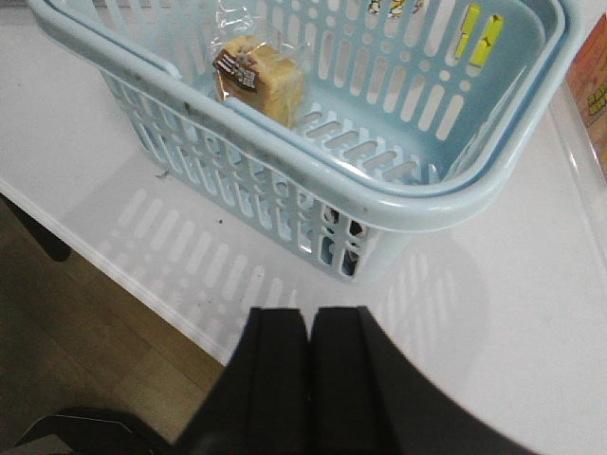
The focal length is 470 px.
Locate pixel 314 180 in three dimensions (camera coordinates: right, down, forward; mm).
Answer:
(7, -18, 229)

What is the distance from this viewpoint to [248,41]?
419 millimetres

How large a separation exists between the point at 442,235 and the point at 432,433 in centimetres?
37.3

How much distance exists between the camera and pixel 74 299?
1203mm

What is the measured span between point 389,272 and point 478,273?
3.06 inches

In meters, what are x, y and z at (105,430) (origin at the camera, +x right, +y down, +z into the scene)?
(-0.423, 0.465, 1.023)

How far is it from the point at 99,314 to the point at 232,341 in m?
0.945

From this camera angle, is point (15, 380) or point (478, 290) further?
point (15, 380)

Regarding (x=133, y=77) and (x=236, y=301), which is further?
(x=236, y=301)

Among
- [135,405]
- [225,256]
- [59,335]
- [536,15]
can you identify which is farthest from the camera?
[59,335]

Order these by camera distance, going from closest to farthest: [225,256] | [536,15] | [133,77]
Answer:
[133,77] → [536,15] → [225,256]

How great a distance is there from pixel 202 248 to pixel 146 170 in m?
0.102

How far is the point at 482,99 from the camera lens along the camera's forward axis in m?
0.378

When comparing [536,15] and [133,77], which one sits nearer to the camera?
[133,77]

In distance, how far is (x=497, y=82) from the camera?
1.172 ft

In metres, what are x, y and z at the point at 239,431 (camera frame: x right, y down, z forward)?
(-0.009, 0.033, 0.071)

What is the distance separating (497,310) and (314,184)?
0.244 meters

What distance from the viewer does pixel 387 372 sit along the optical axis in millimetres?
84

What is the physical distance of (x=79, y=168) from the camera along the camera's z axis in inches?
17.45

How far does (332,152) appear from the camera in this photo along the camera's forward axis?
1.500 feet

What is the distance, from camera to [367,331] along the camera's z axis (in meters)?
0.099

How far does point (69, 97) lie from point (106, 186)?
0.405 ft

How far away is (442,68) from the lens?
388 millimetres
